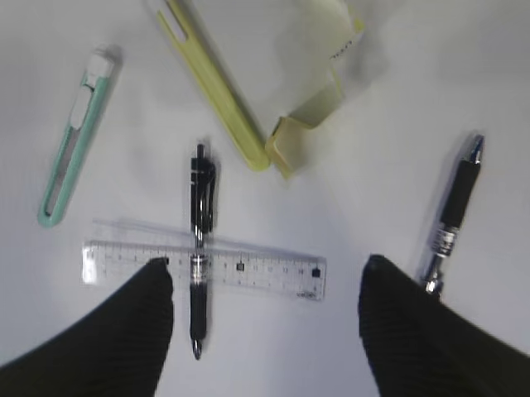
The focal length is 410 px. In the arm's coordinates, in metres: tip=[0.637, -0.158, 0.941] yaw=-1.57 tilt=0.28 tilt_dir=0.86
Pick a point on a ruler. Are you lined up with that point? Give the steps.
Ruler: pixel (226, 269)
Where the gripper would land: (306, 169)
Error right in the picture ≈ -0.051 m
Error up in the picture ≈ -0.067 m
Picture right, in the arm's axes = (cos(yaw), sin(yaw)) = (cos(-1.57), sin(-1.57)) = (0.001, -1.000)
Picture up, in the arm's axes = (-sin(yaw), cos(yaw)) = (1.000, 0.001)
Move = error right · picture right + error up · picture up = -0.051 · (0.001, -1.000) + (-0.067) · (1.000, 0.001) = (-0.067, 0.051) m
Goal = tip + move = (0.637, -0.158) + (-0.067, 0.051) = (0.570, -0.107) m
Distance to move = √((-0.067)² + 0.051²) = 0.084 m
Lined up (within 0.02 m)? 0.084 ≥ 0.02, so no
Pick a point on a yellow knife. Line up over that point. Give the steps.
Yellow knife: pixel (217, 87)
Where the gripper would land: (306, 169)
Error right in the picture ≈ -0.056 m
Error up in the picture ≈ 0.051 m
Picture right, in the arm's axes = (cos(yaw), sin(yaw)) = (cos(-1.57), sin(-1.57)) = (0.001, -1.000)
Picture up, in the arm's axes = (-sin(yaw), cos(yaw)) = (1.000, 0.001)
Move = error right · picture right + error up · picture up = -0.056 · (0.001, -1.000) + 0.051 · (1.000, 0.001) = (0.051, 0.056) m
Goal = tip + move = (0.637, -0.158) + (0.051, 0.056) = (0.688, -0.102) m
Distance to move = √(0.051² + 0.056²) = 0.076 m
Lined up to begin with (within 0.02 m)? 0.076 ≥ 0.02, so no
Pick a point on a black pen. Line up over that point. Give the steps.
Black pen: pixel (199, 249)
Where the gripper would land: (306, 169)
Error right in the picture ≈ -0.069 m
Error up in the picture ≈ -0.055 m
Picture right, in the arm's axes = (cos(yaw), sin(yaw)) = (cos(-1.57), sin(-1.57)) = (0.001, -1.000)
Picture up, in the arm's axes = (-sin(yaw), cos(yaw)) = (1.000, 0.001)
Move = error right · picture right + error up · picture up = -0.069 · (0.001, -1.000) + (-0.055) · (1.000, 0.001) = (-0.055, 0.069) m
Goal = tip + move = (0.637, -0.158) + (-0.055, 0.069) = (0.582, -0.089) m
Distance to move = √((-0.055)² + 0.069²) = 0.088 m
Lined up to begin with (within 0.02 m)? 0.088 ≥ 0.02, so no
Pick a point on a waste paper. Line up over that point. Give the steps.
Waste paper: pixel (319, 74)
Where the gripper would land: (306, 169)
Error right in the picture ≈ 0.006 m
Error up in the picture ≈ 0.058 m
Picture right, in the arm's axes = (cos(yaw), sin(yaw)) = (cos(-1.57), sin(-1.57)) = (0.001, -1.000)
Picture up, in the arm's axes = (-sin(yaw), cos(yaw)) = (1.000, 0.001)
Move = error right · picture right + error up · picture up = 0.006 · (0.001, -1.000) + 0.058 · (1.000, 0.001) = (0.058, -0.006) m
Goal = tip + move = (0.637, -0.158) + (0.058, -0.006) = (0.695, -0.164) m
Distance to move = √(0.058² + (-0.006)²) = 0.058 m
Lined up to begin with (within 0.02 m)? 0.058 ≥ 0.02, so no
